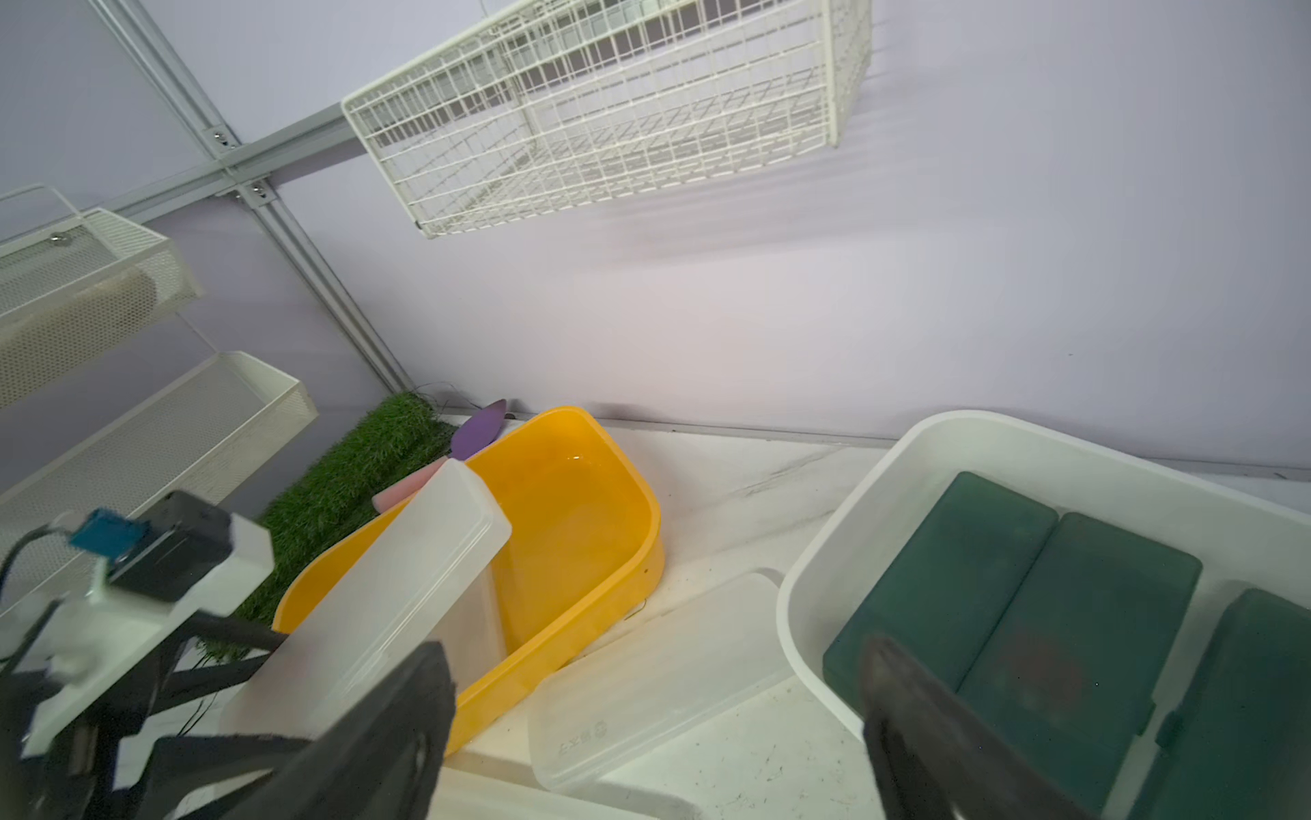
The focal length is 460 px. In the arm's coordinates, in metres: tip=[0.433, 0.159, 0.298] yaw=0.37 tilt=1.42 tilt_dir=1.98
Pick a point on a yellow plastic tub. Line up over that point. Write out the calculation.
Yellow plastic tub: pixel (580, 559)
Going straight down, the gripper lands: below the picture
Offset right in the picture ≈ -0.150 m
Offset up in the picture ≈ 0.242 m
Picture right, in the arm's axes = (cos(yaw), sin(yaw)) = (cos(0.37), sin(0.37)) = (0.932, 0.362)
Picture up, in the arm's axes = (-sin(yaw), cos(yaw)) = (-0.362, 0.932)
Move = offset right * picture right + offset up * picture up = -0.150 * (0.932, 0.362) + 0.242 * (-0.362, 0.932) = (-0.227, 0.171) m
Target = tip + move = (0.433, 0.159) + (-0.227, 0.171) = (0.206, 0.330) m
Length of the move = sqrt((-0.227)^2 + 0.171^2) = 0.284 m
Lined up already (within 0.02 m)? 0.284 >= 0.02, so no
